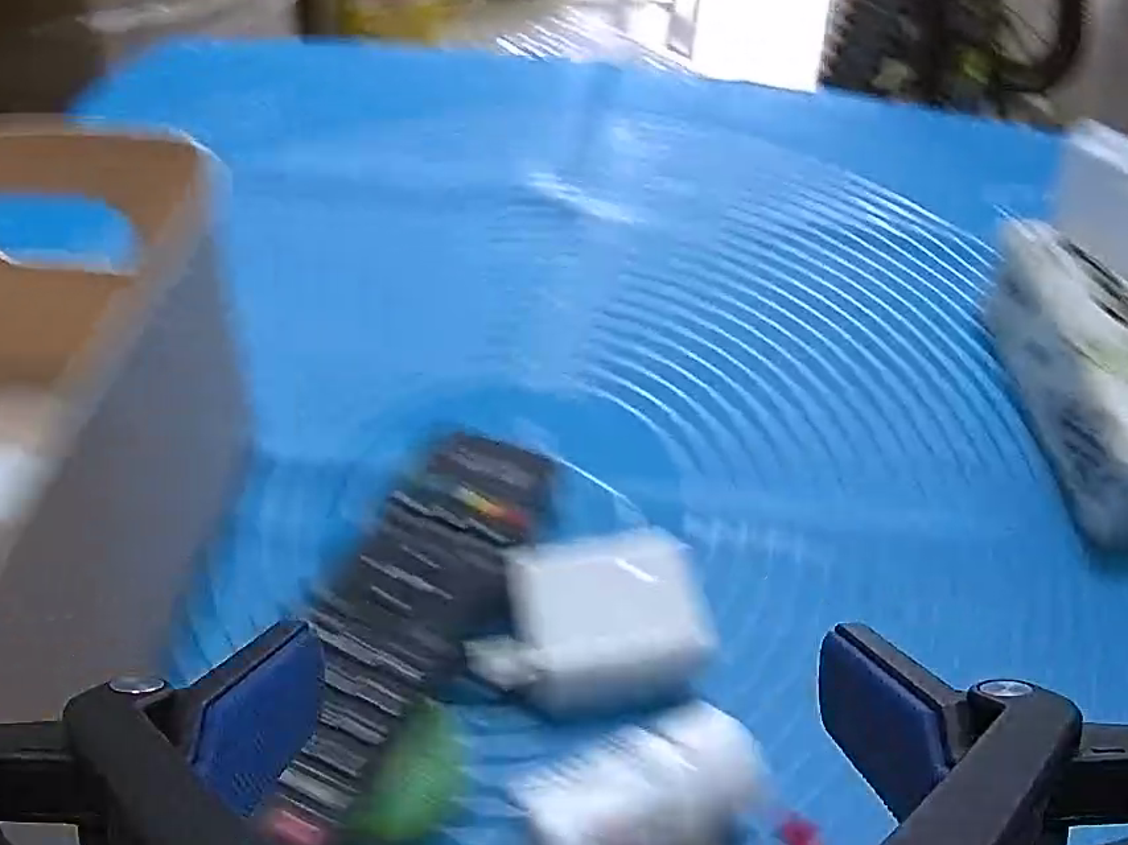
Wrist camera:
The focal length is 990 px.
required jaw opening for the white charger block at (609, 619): 7.0 centimeters
